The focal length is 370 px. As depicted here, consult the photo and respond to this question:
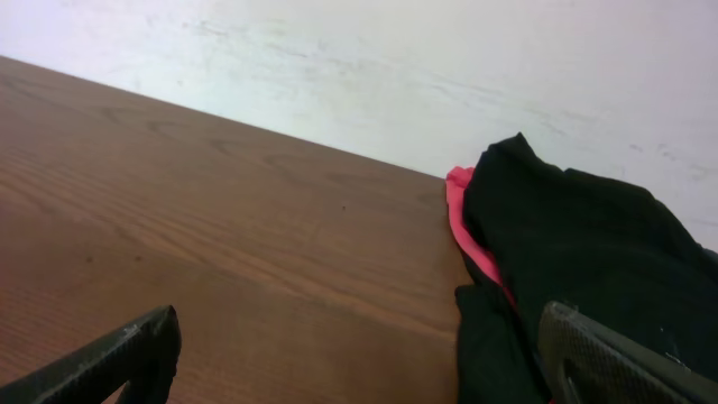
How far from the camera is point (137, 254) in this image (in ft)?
1.093

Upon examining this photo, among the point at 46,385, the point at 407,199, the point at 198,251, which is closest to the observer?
the point at 46,385

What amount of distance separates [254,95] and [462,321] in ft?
1.625

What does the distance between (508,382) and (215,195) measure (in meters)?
0.357

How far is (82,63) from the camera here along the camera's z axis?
0.677 metres

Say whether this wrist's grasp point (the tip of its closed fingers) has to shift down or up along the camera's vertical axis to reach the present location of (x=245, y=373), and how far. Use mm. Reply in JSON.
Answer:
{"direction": "down", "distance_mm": 88}

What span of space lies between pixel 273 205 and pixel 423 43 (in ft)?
1.049

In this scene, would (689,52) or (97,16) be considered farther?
(97,16)

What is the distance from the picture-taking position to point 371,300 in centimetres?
34.4

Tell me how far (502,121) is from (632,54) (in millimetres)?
178

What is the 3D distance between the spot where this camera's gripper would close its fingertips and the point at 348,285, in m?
0.263

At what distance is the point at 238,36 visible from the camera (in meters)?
0.586

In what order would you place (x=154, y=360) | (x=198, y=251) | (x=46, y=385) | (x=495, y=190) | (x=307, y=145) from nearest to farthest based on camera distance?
(x=46, y=385)
(x=154, y=360)
(x=198, y=251)
(x=495, y=190)
(x=307, y=145)

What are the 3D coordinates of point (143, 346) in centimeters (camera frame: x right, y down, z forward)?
(-4.8, 3.3, 8.1)

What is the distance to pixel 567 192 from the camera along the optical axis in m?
0.464

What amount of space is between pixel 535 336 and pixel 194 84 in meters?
0.638

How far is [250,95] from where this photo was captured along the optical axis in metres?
0.627

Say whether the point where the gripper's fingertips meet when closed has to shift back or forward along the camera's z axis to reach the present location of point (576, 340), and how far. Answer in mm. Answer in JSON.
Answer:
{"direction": "back", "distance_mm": 17}

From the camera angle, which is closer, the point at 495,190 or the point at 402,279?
the point at 402,279

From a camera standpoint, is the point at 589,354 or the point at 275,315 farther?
the point at 275,315

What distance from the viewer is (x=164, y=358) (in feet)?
0.293

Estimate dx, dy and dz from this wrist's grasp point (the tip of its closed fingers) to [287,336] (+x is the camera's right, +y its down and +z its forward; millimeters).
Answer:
(-54, 74, 196)

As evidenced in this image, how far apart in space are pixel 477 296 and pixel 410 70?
0.353 m

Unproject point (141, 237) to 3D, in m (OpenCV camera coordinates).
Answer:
(-0.208, 0.036, 0.353)

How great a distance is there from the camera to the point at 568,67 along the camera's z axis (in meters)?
0.500

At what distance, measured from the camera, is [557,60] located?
0.500 m

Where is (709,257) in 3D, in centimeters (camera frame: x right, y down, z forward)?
(45.4, 7.3, 46.3)
